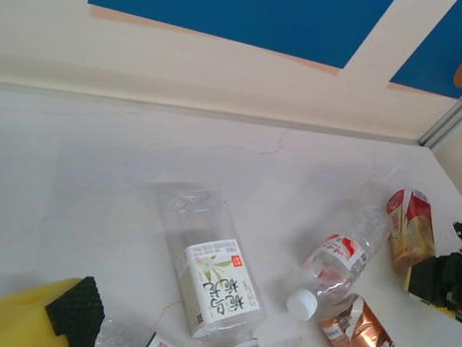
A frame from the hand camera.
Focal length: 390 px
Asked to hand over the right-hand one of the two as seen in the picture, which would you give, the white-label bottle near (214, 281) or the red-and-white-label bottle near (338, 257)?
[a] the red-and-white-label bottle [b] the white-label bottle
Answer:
a
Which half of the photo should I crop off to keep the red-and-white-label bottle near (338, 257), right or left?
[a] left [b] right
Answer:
a
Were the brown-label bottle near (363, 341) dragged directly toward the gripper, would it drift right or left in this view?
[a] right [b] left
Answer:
b
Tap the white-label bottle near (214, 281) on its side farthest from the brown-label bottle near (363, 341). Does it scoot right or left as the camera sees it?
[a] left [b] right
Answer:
b
